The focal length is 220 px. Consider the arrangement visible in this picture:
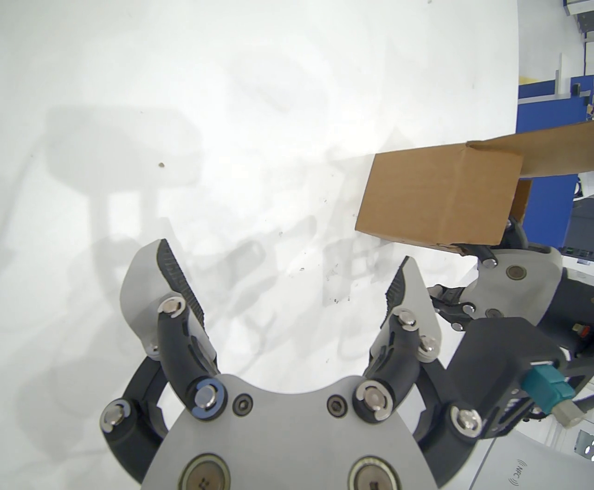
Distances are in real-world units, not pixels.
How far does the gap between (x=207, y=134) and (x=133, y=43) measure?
0.176 ft

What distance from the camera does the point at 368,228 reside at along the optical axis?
0.705 feet

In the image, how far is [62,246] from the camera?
0.342ft

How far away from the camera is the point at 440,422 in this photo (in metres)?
0.063

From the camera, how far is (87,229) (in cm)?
10.9

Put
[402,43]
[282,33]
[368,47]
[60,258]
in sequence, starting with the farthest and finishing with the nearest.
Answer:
[402,43] > [368,47] > [282,33] > [60,258]

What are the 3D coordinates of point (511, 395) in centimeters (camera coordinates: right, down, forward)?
(10.0, 6.5, 9.0)

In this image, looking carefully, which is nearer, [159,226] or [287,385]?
[159,226]

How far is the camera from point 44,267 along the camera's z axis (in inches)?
4.00

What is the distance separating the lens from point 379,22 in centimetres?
18.6

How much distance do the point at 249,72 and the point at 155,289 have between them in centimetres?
14.1

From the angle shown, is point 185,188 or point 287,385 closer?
point 185,188

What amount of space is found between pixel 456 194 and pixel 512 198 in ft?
0.108

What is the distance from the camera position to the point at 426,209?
0.173 meters

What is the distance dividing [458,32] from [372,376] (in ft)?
1.425

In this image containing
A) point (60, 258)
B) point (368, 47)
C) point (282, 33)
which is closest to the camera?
point (60, 258)

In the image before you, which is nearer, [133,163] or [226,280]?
[133,163]

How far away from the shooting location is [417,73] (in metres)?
0.233

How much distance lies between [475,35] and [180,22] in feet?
1.423

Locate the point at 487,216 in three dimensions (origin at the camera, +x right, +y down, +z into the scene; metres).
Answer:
(0.135, -0.023, 0.145)

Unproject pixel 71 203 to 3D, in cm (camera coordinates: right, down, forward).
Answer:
(-10.6, -2.3, 10.2)

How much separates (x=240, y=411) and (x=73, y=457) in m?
0.172

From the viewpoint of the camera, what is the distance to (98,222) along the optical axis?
11.1 cm
